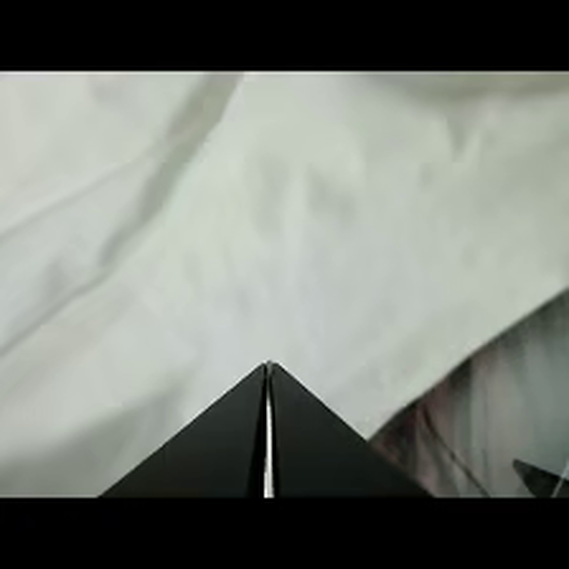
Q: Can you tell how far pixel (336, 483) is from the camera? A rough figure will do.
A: I'd estimate 11 cm.
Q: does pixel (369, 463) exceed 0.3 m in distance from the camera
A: No.
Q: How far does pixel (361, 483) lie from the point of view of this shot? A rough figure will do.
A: About 11 cm from the camera.
